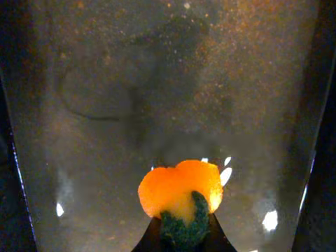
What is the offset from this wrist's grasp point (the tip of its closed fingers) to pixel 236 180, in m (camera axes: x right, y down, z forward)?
(0.035, -0.001, 0.042)

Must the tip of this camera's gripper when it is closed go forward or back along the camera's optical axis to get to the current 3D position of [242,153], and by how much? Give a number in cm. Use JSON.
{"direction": "forward", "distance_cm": 3.6}

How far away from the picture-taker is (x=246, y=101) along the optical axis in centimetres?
12.0

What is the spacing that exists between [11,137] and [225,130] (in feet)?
0.39

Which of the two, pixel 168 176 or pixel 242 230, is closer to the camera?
pixel 168 176

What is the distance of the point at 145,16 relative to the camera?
110 mm

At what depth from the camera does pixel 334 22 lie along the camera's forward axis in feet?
0.35

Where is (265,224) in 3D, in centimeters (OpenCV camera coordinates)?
(6.5, 6.6, 14.6)

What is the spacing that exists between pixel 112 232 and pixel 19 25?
129mm

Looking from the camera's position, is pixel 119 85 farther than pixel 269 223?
No

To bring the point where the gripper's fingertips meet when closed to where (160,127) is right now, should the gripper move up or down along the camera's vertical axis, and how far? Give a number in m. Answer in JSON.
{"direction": "up", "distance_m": 0.033}

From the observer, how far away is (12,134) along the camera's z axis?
0.436 ft

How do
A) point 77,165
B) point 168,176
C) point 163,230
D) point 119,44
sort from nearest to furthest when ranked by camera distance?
point 163,230
point 168,176
point 119,44
point 77,165

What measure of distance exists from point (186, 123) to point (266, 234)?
97mm

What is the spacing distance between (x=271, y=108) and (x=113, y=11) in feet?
0.31

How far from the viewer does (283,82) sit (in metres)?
0.12

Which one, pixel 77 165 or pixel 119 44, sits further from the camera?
pixel 77 165

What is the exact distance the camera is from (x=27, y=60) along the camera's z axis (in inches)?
4.69

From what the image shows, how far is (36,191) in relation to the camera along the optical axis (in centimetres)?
14.5

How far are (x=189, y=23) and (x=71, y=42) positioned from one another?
0.06m

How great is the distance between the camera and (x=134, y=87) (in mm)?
121

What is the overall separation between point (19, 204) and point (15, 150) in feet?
0.11

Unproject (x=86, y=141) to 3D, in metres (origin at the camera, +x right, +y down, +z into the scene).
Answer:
(-0.046, 0.009, 0.132)

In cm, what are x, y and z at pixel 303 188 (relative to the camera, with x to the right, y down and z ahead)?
(8.5, 3.9, 13.5)

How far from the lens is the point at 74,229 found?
0.15m

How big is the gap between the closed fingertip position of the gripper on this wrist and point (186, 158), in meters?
0.04

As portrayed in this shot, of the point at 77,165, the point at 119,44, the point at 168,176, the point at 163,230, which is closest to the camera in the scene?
the point at 163,230
